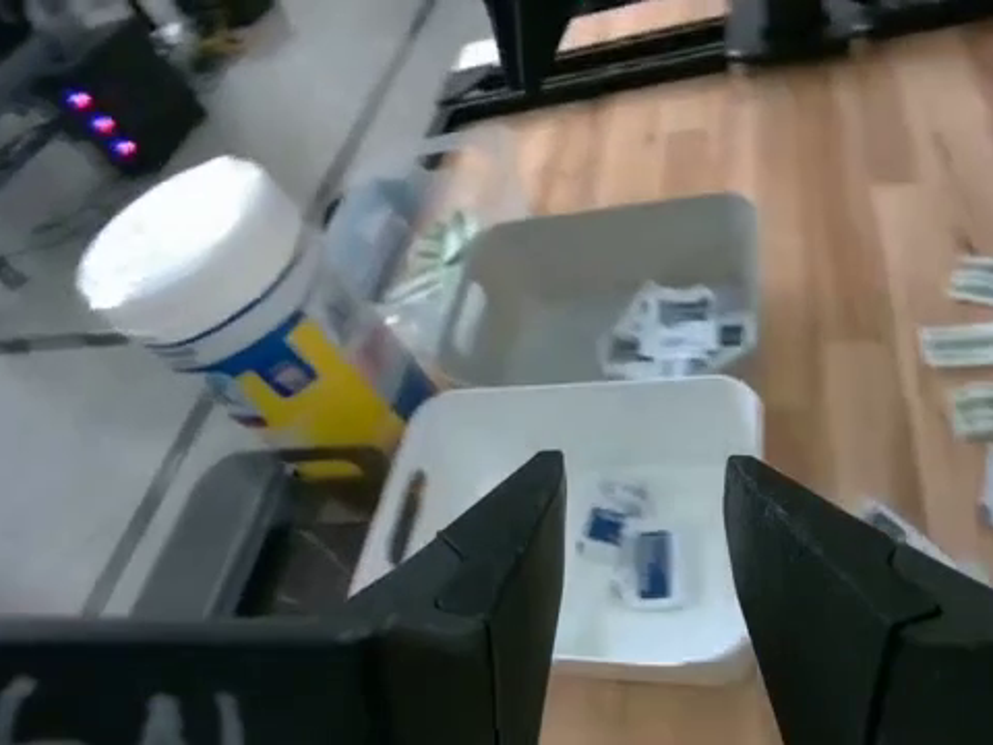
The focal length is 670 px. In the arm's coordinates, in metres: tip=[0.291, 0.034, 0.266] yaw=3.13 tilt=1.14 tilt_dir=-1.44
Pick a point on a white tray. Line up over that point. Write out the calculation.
White tray: at (654, 431)
Where the gripper would land: below the image
Gap right in the image ≈ -0.037 m
Gap up in the image ≈ 0.182 m
Image right, in the arm's axes = (cos(yaw), sin(yaw)) = (cos(3.13), sin(3.13)) = (-1.000, 0.012)
Image up, in the arm's axes = (-sin(yaw), cos(yaw)) = (-0.012, -1.000)
Move = gap right × image right + gap up × image up = -0.037 × (-1.000, 0.012) + 0.182 × (-0.012, -1.000) = (0.035, -0.182) m
New position = tip + move = (0.291, 0.034) + (0.035, -0.182) = (0.326, -0.148) m
Length of the move = √(0.035² + (-0.182)²) = 0.185 m
Lined up to begin with (within 0.02 m)? 0.185 ≥ 0.02, so no
